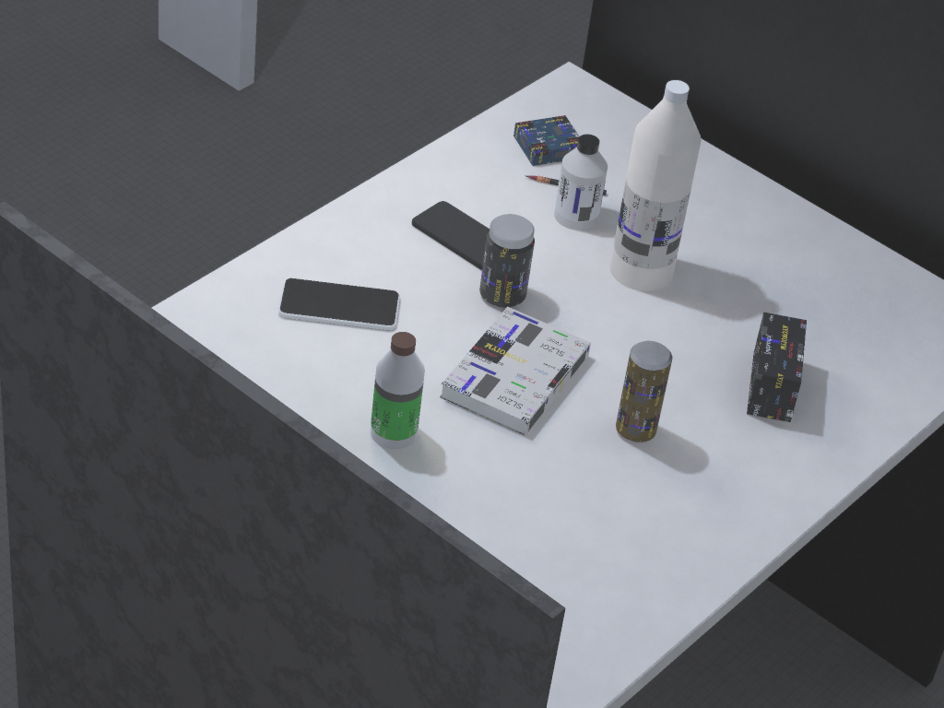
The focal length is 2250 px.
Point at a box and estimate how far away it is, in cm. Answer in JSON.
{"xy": [777, 367], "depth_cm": 288.2}
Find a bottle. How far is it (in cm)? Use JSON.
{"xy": [656, 193], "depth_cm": 296.7}
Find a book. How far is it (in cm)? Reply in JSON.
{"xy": [515, 371], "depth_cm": 289.8}
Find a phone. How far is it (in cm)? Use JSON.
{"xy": [454, 231], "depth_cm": 312.1}
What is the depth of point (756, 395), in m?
2.893
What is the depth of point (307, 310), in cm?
296.9
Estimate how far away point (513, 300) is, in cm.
301.2
